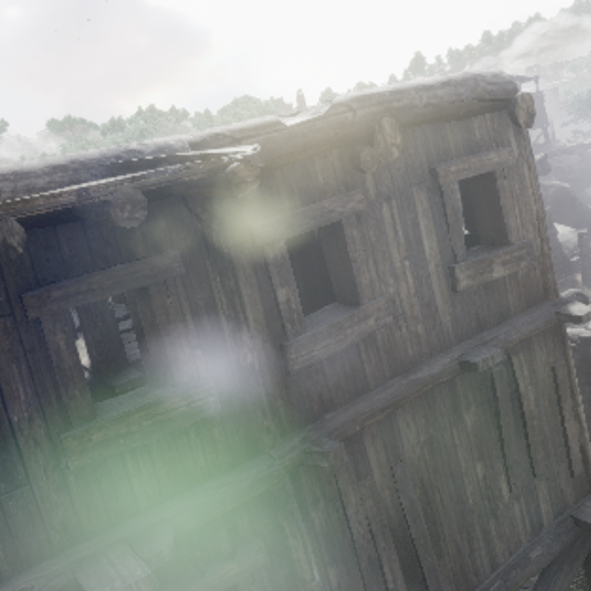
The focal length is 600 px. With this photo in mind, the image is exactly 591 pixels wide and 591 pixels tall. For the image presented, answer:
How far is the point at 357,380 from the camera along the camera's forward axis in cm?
624

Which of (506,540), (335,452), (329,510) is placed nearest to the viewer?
(335,452)

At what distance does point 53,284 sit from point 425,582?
4980 mm

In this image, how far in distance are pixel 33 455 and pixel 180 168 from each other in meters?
2.48

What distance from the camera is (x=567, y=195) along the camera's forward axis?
150ft

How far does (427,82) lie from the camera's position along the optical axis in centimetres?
680

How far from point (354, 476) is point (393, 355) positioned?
1305mm

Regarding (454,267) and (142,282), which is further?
(454,267)

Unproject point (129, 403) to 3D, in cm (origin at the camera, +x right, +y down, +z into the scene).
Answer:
(-141, 89, 494)

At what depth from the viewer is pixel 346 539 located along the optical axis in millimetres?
6130

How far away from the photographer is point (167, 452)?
5.07m

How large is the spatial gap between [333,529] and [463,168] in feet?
13.3

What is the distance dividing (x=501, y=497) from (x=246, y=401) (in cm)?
384

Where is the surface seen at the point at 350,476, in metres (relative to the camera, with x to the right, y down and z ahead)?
(0.51, 1.79, 6.10)

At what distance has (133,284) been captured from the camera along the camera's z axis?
4770mm

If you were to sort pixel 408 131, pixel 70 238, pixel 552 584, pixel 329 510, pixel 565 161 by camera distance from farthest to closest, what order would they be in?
pixel 565 161
pixel 552 584
pixel 408 131
pixel 329 510
pixel 70 238

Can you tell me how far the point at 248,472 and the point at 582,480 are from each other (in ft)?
17.7

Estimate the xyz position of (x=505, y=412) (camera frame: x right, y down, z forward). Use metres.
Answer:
(2.41, 1.37, 7.42)

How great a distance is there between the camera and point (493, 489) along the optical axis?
746 cm

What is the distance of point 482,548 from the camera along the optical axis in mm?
7360

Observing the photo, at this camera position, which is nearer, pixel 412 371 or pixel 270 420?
pixel 270 420

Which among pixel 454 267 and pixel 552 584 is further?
pixel 552 584

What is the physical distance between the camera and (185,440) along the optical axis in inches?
203
